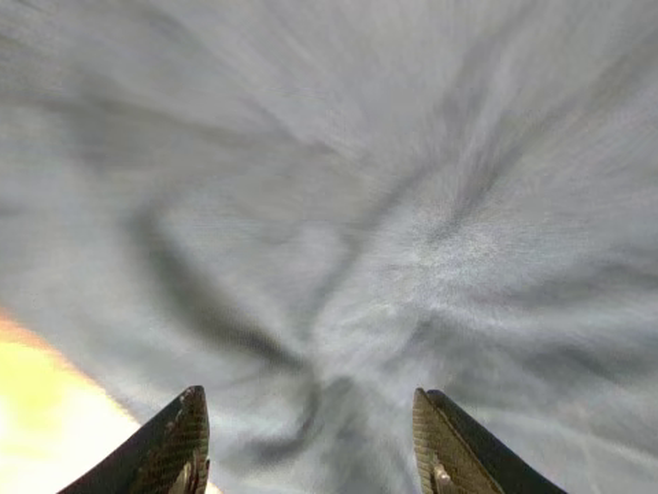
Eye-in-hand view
Input: In the actual world, the spot at pixel (406, 137) is how far from the spot at pixel (258, 58)?
[1] 30 mm
[2] 16 mm
[3] 56 mm
[4] 106 mm
Output: [3]
Input: Estimate how far from the lens the spot at pixel (406, 137) is.
[1] 91 mm
[2] 146 mm
[3] 234 mm
Output: [2]
Input: What's the length of the vector from the spot at pixel (547, 84) to the spot at pixel (483, 225)?
[1] 23 mm
[2] 11 mm
[3] 47 mm
Output: [3]
Input: what's the real distance the spot at pixel (551, 393) to the spot at pixel (627, 281)
[1] 48 mm
[2] 106 mm
Output: [1]
